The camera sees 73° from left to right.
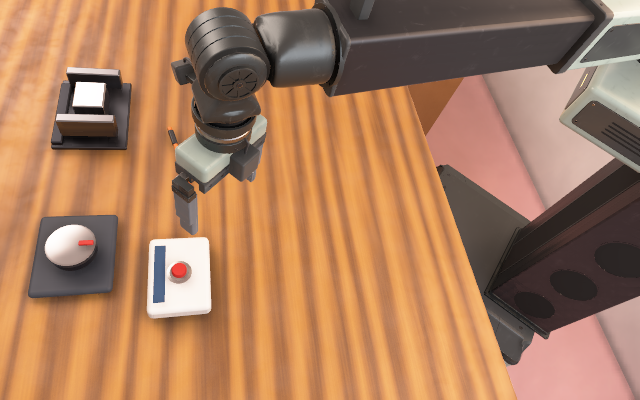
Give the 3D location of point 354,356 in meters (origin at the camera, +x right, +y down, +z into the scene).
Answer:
(0.054, 0.244, 0.679)

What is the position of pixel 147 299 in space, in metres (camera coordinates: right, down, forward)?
(-0.249, 0.144, 0.630)

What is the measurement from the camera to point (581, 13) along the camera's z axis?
530 millimetres

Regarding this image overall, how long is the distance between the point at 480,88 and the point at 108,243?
2.103 metres

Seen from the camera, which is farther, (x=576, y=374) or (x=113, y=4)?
(x=576, y=374)

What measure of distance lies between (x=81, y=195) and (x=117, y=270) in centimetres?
15.0

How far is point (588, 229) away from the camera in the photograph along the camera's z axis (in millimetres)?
989

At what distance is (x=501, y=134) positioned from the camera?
2.141m

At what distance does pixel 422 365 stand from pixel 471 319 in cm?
13.0

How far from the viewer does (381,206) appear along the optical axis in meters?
0.839

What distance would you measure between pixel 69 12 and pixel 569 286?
4.404 ft

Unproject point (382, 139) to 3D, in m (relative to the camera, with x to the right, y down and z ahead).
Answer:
(0.133, -0.129, 0.931)

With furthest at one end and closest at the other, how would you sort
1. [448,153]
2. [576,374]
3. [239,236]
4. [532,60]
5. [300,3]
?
1. [448,153]
2. [576,374]
3. [300,3]
4. [239,236]
5. [532,60]

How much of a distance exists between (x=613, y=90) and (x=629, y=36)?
6.36 inches

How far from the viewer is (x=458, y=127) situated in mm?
2099

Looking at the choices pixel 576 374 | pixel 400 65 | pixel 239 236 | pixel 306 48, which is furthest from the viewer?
pixel 576 374

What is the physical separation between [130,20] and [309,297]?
0.718 metres

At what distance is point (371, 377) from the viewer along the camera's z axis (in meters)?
0.668

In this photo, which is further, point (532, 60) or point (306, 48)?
point (532, 60)

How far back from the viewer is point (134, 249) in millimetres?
690

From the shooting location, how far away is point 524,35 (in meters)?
0.505

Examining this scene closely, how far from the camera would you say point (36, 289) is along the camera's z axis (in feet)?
2.019

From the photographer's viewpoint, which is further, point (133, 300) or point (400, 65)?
point (133, 300)
